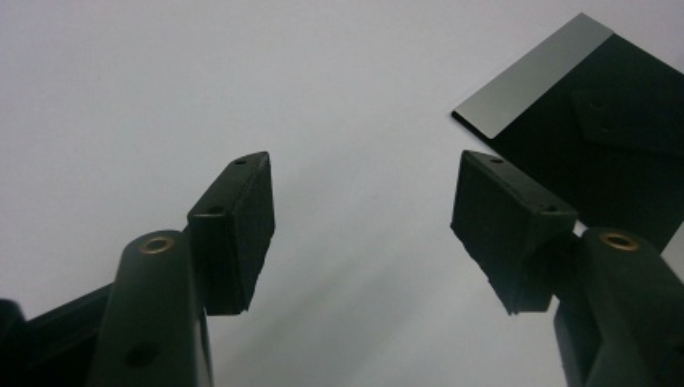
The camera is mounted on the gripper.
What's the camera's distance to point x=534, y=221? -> The depth is 7.6 cm.
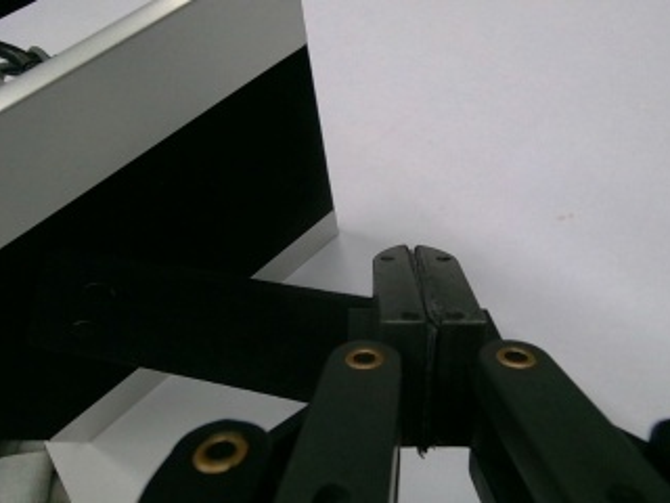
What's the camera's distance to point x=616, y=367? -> The depth is 18.3 cm.
